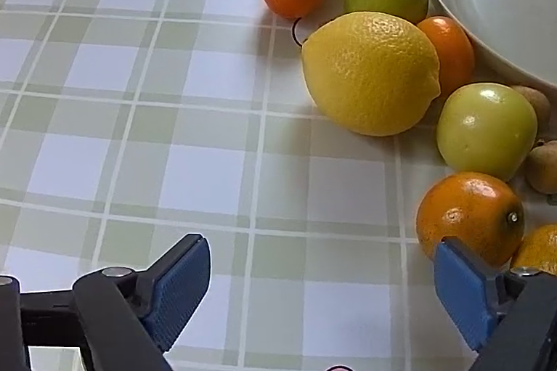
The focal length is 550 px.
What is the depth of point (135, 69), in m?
0.258
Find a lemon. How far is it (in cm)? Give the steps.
Pixel: (369, 64)
Edge pixels: (303, 74), (438, 74)
Apparent size = 438 - 303 = 135 px
Physical size ~ 5.7 cm
Depth = focal length * physical size / apparent size = 550 * 5.7 / 135 = 23.2 cm
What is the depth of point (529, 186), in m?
0.240
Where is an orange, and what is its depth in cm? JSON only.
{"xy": [478, 209], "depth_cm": 18.7}
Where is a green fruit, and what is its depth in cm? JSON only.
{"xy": [486, 130], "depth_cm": 21.6}
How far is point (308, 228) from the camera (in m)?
0.217
